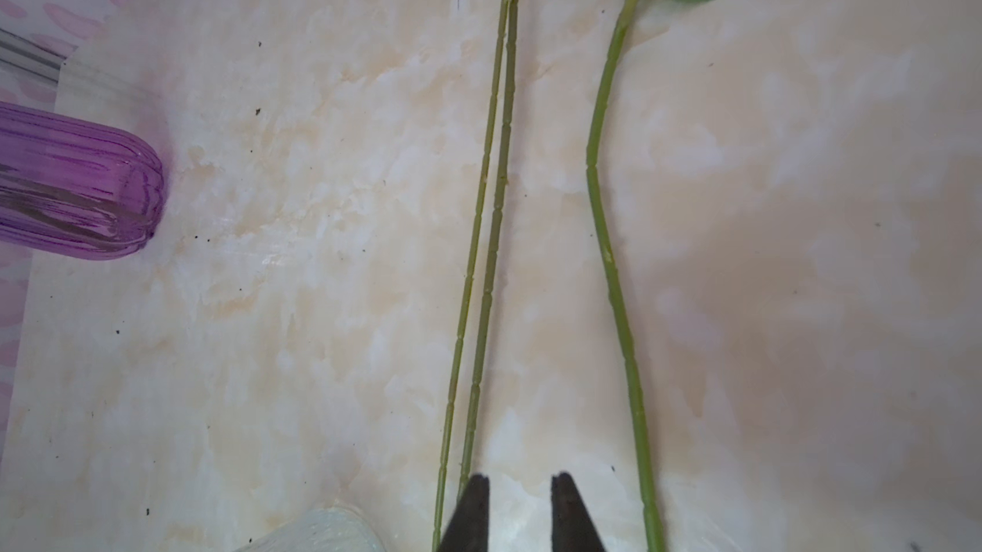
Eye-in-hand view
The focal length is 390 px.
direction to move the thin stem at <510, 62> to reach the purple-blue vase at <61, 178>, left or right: left
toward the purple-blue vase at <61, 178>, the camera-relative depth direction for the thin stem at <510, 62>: farther
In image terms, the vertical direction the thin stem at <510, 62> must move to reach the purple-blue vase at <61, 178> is down.
